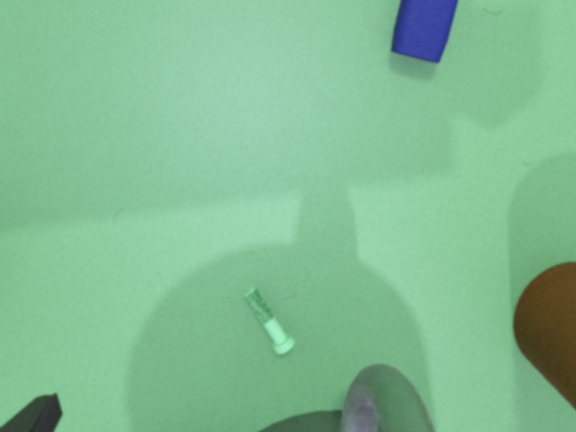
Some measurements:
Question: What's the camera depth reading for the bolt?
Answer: 18.9 cm

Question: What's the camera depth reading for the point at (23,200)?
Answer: 17.8 cm

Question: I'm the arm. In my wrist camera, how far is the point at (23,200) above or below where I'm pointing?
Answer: 0.6 cm up

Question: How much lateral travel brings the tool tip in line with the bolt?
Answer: 2.5 cm left

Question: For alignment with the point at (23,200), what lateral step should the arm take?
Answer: 8.9 cm left

